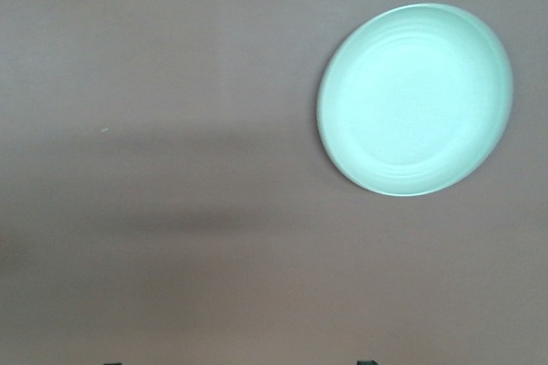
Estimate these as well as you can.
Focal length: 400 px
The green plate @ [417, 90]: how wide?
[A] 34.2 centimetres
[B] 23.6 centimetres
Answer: [B] 23.6 centimetres
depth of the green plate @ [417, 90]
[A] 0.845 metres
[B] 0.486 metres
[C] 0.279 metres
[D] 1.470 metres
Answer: [B] 0.486 metres
